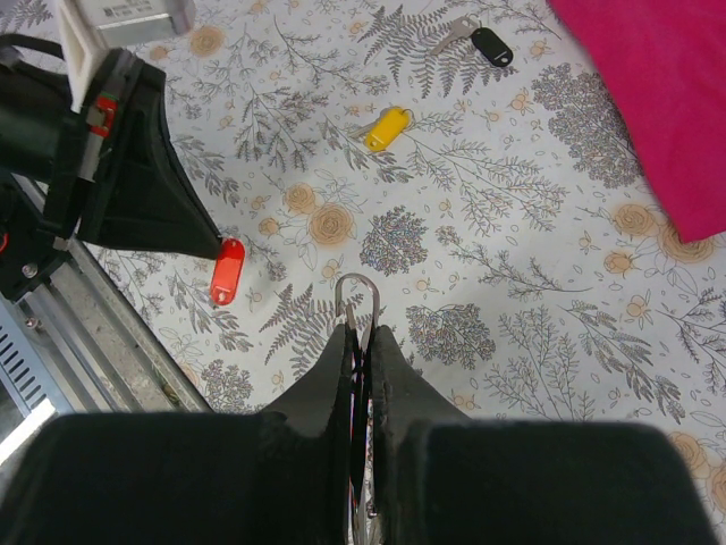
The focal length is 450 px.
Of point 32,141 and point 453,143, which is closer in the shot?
point 32,141

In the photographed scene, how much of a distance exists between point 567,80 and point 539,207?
127 mm

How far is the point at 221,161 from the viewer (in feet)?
1.411

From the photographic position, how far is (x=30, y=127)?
216mm

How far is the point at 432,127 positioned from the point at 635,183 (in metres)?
0.177

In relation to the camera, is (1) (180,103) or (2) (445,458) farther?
(1) (180,103)

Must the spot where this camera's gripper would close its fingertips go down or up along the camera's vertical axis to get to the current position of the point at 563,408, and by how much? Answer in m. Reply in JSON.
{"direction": "down", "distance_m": 0.079}

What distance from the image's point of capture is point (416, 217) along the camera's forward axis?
385 millimetres

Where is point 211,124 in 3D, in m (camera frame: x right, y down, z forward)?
(-0.156, -0.154, 0.443)

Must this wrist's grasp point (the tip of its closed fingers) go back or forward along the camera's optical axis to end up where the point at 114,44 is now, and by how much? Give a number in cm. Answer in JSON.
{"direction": "forward", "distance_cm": 4.8}

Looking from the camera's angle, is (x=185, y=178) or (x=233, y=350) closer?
(x=185, y=178)

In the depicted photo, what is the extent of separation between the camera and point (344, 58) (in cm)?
43.9

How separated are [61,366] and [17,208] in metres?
0.170

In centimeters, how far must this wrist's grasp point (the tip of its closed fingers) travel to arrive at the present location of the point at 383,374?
5.1

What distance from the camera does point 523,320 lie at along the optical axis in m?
0.349

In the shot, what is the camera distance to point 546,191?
37.3 cm

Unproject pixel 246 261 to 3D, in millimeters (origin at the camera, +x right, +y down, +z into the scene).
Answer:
(-108, -14, 399)

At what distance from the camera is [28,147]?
8.64 inches

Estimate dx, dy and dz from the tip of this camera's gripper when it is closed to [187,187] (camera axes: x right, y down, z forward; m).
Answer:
(-0.115, -0.077, 0.137)

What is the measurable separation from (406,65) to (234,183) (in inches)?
7.89

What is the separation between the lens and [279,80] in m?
0.444

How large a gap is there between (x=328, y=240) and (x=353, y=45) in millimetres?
205

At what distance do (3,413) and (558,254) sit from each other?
507 mm

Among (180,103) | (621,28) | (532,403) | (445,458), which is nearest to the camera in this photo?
(445,458)

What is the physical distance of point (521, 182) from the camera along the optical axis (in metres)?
0.378

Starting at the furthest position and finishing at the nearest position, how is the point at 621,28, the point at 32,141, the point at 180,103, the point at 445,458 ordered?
the point at 180,103 → the point at 621,28 → the point at 32,141 → the point at 445,458

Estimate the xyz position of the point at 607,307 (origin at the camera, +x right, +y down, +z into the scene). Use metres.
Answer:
(0.187, 0.023, 0.342)
